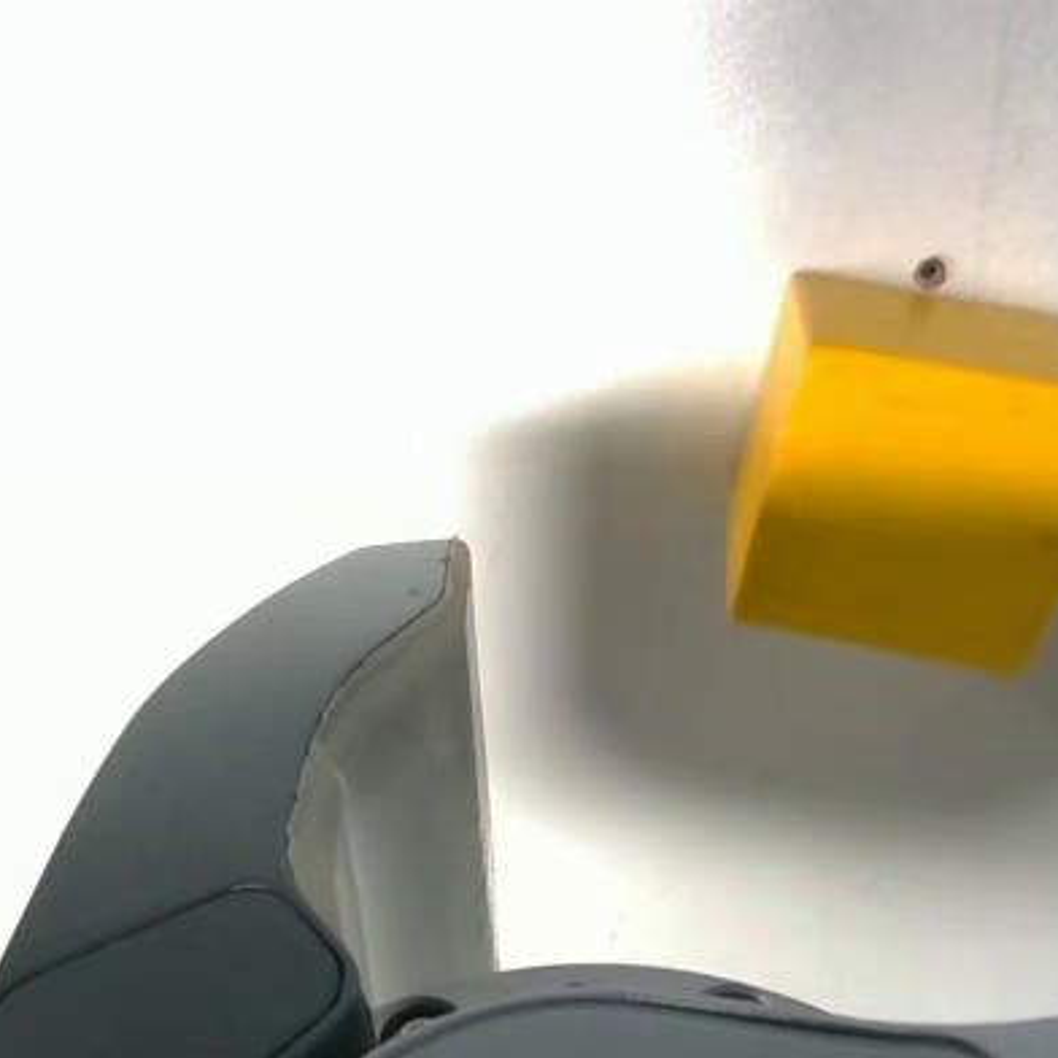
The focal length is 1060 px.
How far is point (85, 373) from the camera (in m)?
0.193
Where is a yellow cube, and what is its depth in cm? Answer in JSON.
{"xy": [937, 446], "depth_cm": 12.9}
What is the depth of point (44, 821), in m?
0.259
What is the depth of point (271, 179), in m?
0.168
